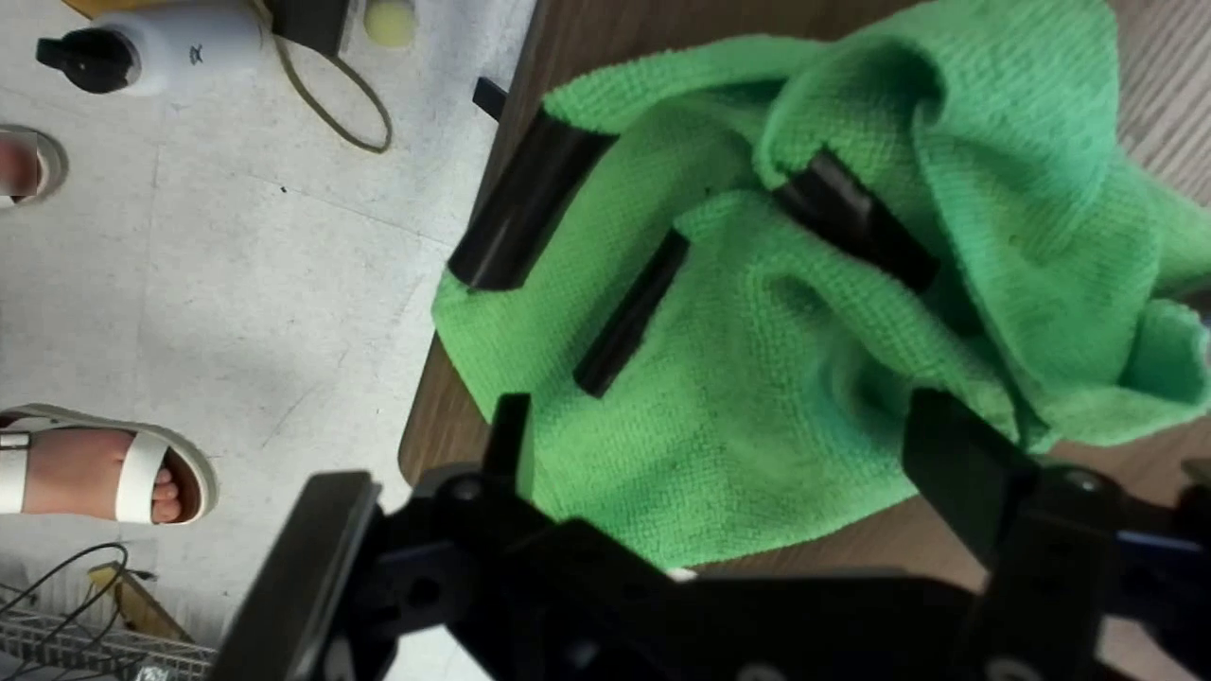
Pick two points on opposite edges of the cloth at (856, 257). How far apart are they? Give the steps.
Real size ≈ 16.7 cm
Endpoints: (463, 379), (1142, 169)
Apparent size = √((1142 - 463)² + (379 - 169)²) = 711 px
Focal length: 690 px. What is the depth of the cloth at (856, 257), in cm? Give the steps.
Depth = focal length × real size / apparent size = 690 × 16.7 / 711 = 16.2 cm
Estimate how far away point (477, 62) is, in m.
0.824
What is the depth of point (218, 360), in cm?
102.2
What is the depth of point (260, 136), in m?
0.863
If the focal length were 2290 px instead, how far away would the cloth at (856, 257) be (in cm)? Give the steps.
Depth = focal length × real size / apparent size = 2290 × 16.7 / 711 = 53.8 cm
